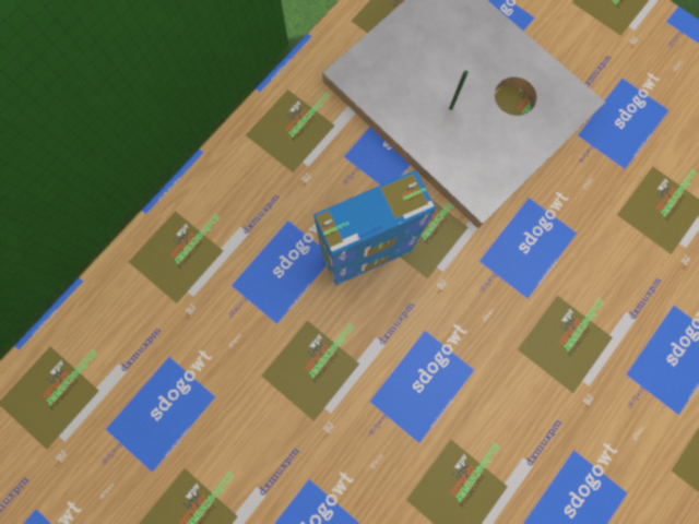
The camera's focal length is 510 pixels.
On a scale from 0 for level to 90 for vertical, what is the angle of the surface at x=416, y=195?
approximately 0 degrees
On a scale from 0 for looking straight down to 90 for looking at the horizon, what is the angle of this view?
approximately 11 degrees
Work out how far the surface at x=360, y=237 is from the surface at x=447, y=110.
approximately 21 cm
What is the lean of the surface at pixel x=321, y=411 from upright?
approximately 90 degrees
